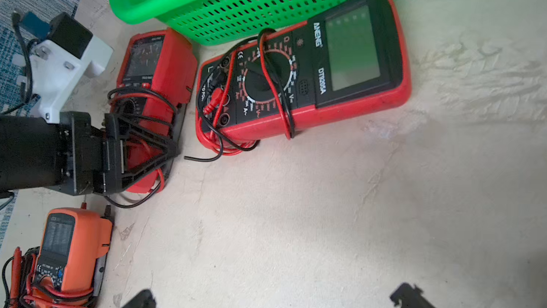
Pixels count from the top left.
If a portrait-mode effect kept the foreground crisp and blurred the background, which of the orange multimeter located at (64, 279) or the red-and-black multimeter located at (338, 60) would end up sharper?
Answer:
the red-and-black multimeter
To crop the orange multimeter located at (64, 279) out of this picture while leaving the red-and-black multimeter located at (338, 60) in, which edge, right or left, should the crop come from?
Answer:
left
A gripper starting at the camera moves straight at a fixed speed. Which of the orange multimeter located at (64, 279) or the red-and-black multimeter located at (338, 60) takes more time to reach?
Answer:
the orange multimeter
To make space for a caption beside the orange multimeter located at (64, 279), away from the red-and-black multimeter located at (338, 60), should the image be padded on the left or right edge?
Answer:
left
